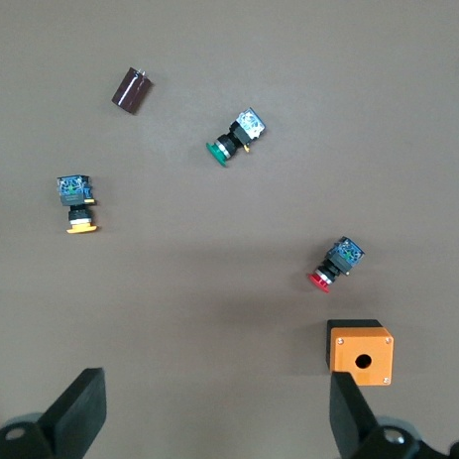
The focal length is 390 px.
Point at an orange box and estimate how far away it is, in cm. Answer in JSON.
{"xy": [359, 344], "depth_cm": 51.0}
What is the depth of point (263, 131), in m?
0.525
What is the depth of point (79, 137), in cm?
53.2
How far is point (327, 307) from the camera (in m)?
0.566
